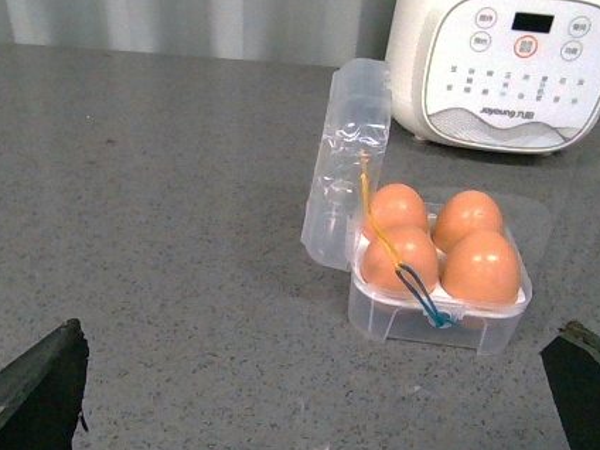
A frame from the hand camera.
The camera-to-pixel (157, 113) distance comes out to 0.599 m.
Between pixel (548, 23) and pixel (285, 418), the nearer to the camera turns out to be pixel (285, 418).
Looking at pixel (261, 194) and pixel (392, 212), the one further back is pixel (261, 194).
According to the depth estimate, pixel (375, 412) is 0.290 m from the camera.
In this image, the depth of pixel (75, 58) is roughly 0.742 m.
